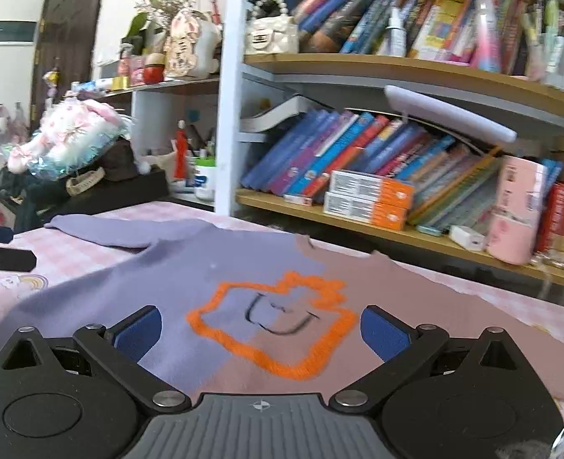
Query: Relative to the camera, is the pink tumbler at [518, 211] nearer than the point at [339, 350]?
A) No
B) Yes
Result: A)
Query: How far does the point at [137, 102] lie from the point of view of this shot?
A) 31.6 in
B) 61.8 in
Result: A)
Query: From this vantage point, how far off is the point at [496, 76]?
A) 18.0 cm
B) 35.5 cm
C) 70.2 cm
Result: B)
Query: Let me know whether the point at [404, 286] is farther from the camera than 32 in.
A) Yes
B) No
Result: B)
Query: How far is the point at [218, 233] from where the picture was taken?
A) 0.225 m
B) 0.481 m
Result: B)
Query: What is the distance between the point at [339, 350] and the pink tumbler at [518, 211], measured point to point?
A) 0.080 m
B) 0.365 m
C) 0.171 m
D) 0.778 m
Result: B)
